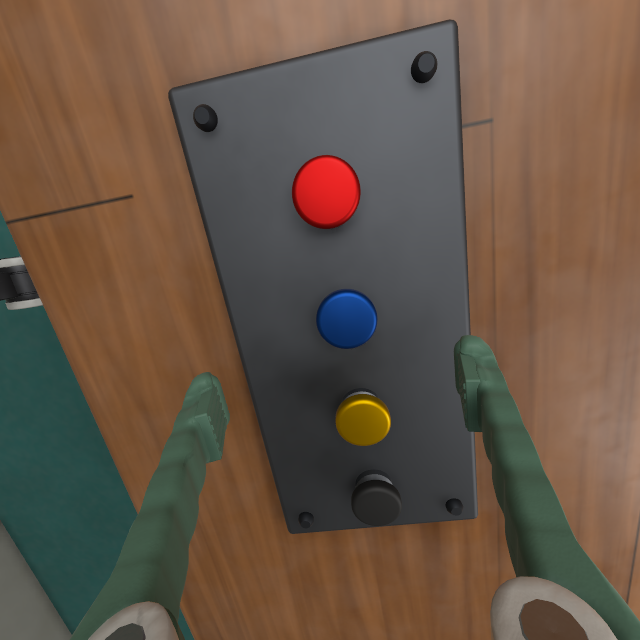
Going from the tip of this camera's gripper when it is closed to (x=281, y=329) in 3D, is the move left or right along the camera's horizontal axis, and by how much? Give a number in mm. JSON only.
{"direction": "left", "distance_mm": 41}

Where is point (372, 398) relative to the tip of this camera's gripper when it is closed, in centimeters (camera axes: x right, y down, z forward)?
(3.4, 3.1, 8.2)

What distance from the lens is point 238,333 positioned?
10.61 inches

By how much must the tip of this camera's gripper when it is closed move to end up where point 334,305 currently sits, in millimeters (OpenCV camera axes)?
(2, -44, 55)

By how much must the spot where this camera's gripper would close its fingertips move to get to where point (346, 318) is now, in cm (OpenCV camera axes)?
(1.1, -3.4, 5.8)

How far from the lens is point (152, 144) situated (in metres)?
0.242

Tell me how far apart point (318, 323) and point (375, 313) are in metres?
0.043

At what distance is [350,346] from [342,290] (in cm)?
4.3

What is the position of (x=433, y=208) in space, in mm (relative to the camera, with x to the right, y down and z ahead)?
(83, -82, 231)

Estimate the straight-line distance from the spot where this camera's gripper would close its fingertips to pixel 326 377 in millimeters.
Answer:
106

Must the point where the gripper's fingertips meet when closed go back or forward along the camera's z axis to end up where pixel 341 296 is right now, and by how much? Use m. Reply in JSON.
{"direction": "forward", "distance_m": 0.053}

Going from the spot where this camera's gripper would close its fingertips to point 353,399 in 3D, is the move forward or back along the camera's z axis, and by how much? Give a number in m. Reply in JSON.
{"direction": "forward", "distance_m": 0.082}

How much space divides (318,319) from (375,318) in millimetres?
42

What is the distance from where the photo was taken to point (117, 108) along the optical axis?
0.774 feet

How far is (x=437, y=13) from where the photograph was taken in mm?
208

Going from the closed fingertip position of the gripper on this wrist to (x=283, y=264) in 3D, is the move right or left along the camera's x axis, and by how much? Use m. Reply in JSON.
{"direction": "left", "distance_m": 0.038}

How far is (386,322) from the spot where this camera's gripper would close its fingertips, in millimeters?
102

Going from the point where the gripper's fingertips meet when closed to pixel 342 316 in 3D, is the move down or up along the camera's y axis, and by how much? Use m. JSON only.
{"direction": "up", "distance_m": 0.036}

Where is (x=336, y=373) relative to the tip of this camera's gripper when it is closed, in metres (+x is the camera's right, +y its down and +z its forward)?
(0.006, 0.014, 0.103)

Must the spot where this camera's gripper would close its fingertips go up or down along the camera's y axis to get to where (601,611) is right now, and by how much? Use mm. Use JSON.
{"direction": "down", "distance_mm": 17}
